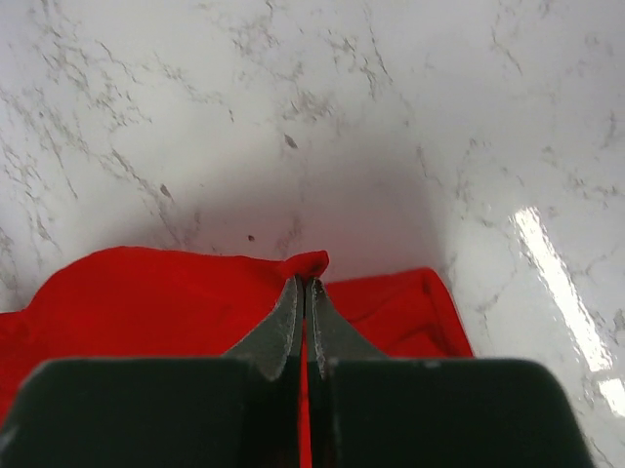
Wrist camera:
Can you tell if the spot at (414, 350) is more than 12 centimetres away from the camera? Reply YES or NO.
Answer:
YES
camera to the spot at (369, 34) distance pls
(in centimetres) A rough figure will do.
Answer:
The camera is 24 centimetres from the spot at (369, 34).
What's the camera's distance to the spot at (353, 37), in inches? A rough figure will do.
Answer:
That's 10 inches.
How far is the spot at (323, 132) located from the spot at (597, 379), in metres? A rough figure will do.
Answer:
0.22 metres
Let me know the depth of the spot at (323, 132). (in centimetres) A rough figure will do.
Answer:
Roughly 26 centimetres from the viewpoint.
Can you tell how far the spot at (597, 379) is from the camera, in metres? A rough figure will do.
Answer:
0.22 metres.
